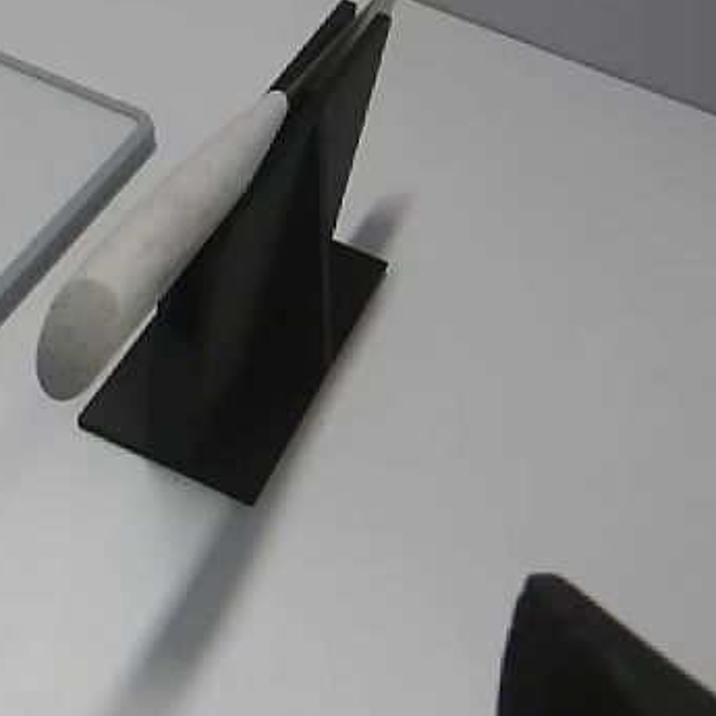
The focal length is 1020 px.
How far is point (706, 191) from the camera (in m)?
0.561
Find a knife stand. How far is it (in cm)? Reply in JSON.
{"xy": [264, 306], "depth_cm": 39.6}
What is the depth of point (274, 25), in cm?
59.2
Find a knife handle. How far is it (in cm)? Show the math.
Position in the image: (152, 241)
Edges: (127, 213), (190, 263)
Size in the image = sqrt((190 - 127)^2 + (263 - 213)^2) = 80 px
Real size ≈ 2.1 cm
Distance = focal length * real size / size in the image = 1020 * 2.1 / 80 = 26.8 cm
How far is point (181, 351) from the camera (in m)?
0.347
